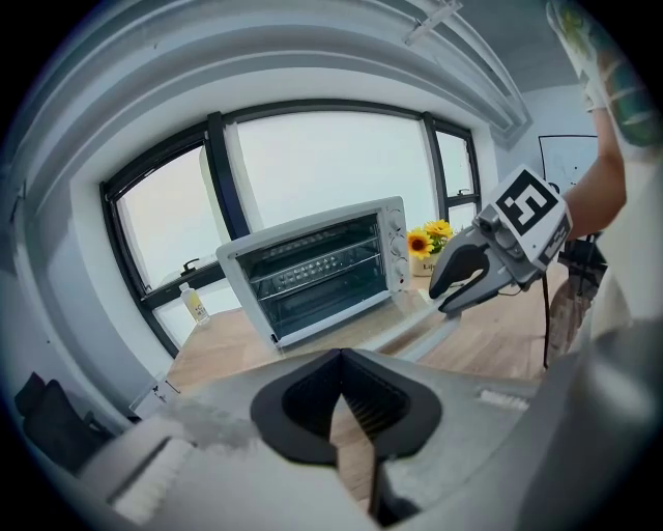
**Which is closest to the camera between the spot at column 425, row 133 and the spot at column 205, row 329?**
Of the two, the spot at column 425, row 133 and the spot at column 205, row 329, the one nearest the camera is the spot at column 205, row 329.

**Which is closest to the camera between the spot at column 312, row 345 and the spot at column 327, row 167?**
Of the two, the spot at column 312, row 345 and the spot at column 327, row 167, the one nearest the camera is the spot at column 312, row 345.

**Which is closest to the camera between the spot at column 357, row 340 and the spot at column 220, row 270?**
Of the two, the spot at column 357, row 340 and the spot at column 220, row 270, the one nearest the camera is the spot at column 357, row 340.

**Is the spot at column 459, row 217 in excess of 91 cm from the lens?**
Yes.

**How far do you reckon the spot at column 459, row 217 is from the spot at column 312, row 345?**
From the spot at column 459, row 217 to the spot at column 312, row 345 it is 199.9 cm.

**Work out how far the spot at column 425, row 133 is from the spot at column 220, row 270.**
The distance separating the spot at column 425, row 133 and the spot at column 220, row 270 is roughly 201.7 cm.

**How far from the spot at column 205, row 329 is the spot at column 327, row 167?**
Measured in 3D, the distance from the spot at column 327, row 167 to the spot at column 205, row 329 is 113.7 cm.

